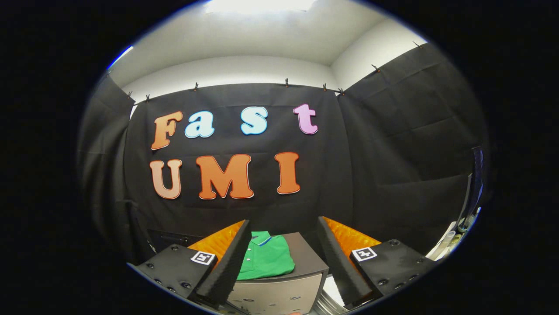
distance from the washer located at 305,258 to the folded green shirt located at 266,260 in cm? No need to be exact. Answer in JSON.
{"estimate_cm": 12}
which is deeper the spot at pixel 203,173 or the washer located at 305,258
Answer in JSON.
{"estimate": "spot at pixel 203,173"}
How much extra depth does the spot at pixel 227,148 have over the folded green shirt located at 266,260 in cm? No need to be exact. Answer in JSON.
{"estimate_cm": 53}
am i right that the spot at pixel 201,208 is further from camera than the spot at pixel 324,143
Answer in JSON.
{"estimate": false}
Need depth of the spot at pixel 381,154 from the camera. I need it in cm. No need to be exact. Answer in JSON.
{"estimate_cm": 89}
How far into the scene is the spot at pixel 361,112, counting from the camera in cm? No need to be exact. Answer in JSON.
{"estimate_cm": 104}
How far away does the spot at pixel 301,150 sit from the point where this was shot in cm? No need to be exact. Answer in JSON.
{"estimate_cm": 101}
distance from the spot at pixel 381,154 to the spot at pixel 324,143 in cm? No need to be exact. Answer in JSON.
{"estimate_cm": 46}
